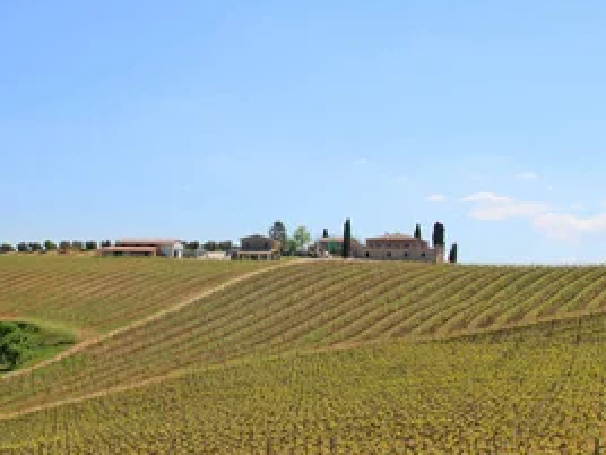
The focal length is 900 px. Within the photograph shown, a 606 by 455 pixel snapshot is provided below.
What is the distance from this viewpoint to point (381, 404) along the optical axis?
46.2 m

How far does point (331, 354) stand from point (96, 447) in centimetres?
2704

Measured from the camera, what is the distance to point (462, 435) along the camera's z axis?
1421 inches

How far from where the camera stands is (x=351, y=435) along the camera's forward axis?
3828cm

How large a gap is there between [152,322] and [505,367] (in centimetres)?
3478

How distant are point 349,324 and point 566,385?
97.8 feet

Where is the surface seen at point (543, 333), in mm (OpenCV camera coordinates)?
(17169, 7676, 65858)

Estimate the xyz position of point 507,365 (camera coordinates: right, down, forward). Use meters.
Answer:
(12.34, 8.41, 55.47)

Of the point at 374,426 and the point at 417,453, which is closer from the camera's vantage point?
the point at 417,453

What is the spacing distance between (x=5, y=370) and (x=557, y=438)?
44.8 m

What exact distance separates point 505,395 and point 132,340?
1415 inches

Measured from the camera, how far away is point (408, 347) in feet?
213

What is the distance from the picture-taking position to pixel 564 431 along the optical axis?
1387 inches

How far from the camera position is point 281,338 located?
71.4m

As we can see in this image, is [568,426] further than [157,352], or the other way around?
[157,352]

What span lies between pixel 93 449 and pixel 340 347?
99.7ft

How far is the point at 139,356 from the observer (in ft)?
220

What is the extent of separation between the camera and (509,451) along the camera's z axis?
32409mm

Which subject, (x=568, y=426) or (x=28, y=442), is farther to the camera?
(x=28, y=442)

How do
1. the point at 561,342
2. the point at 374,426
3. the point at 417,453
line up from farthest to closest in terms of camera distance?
the point at 561,342 > the point at 374,426 > the point at 417,453

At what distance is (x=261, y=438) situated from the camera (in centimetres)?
3941

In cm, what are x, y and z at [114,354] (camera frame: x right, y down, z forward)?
(-1457, 979, 6794)

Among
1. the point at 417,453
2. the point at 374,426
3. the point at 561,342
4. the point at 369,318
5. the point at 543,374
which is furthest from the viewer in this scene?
the point at 369,318
